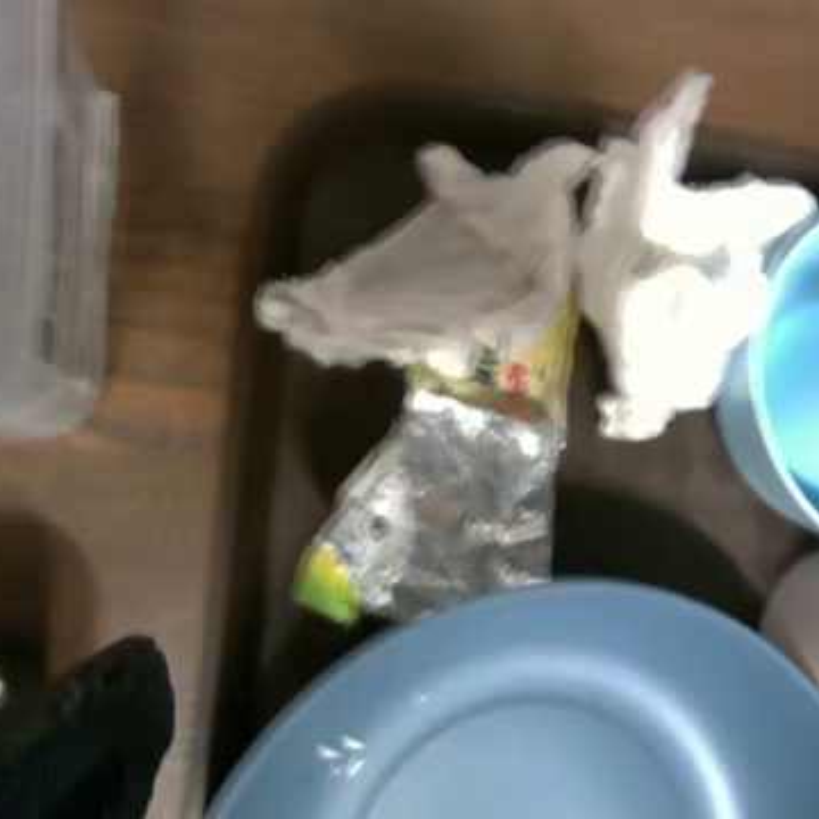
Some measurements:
Sighting down the gripper, is the white tissue seen at column 672, row 283 within 30 mm of that line?
A. Yes
B. No
-> B.
Sighting down the gripper, is the dark brown serving tray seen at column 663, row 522 within 50 mm of that line?
A. Yes
B. No
-> B.
